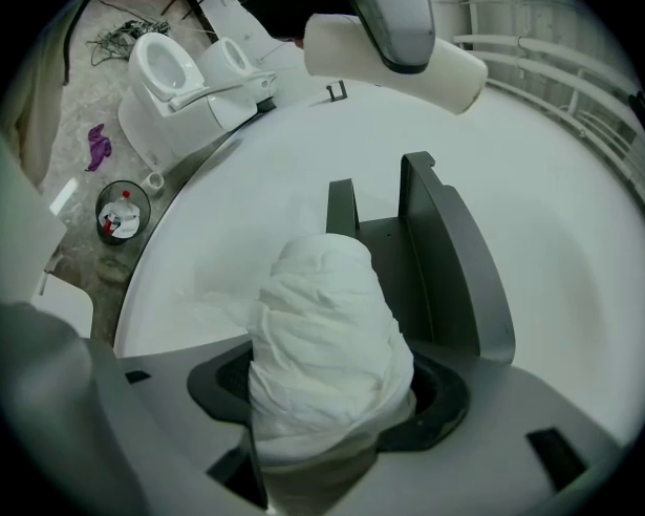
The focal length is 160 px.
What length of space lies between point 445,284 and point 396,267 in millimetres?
69

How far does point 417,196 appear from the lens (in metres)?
0.128

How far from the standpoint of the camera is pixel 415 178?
4.71 inches

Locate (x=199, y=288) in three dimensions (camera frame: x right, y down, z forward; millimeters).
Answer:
(-228, 58, 250)

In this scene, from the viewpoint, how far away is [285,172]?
349 millimetres

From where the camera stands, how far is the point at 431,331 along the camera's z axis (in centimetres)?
12.3

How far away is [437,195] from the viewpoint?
9.1 centimetres

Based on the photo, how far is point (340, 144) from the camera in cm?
34.6

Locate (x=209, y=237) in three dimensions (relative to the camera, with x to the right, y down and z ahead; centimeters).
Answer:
(-26.2, -4.6, 32.0)

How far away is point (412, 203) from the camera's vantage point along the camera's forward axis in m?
0.150

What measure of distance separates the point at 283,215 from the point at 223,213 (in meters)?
0.199

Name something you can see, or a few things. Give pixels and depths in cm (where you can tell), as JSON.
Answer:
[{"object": "old tube", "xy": [450, 76]}, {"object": "holder", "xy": [450, 271], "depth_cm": 8.4}, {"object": "new roll", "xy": [343, 51]}]

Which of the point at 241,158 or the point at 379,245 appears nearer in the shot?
the point at 379,245

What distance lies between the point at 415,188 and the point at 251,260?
23.9 cm

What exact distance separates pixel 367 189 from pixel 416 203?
0.120m

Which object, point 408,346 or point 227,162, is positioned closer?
point 408,346

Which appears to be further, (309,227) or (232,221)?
(232,221)

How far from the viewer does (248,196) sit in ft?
1.143
